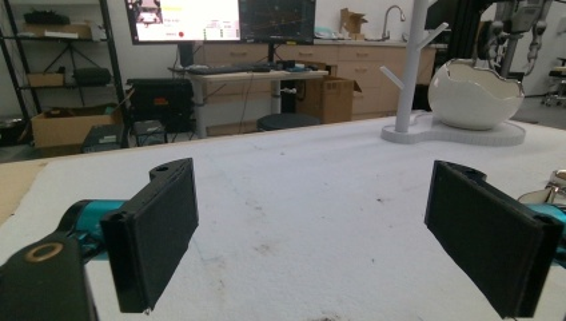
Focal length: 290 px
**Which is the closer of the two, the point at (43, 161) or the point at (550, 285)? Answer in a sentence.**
The point at (550, 285) is closest.

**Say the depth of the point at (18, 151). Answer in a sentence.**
It's about 207.9 centimetres away.

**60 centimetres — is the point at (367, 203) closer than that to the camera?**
yes

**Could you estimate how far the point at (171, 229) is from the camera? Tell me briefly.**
Roughly 7.8 centimetres.

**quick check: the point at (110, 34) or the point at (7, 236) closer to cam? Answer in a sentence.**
The point at (7, 236) is in front.

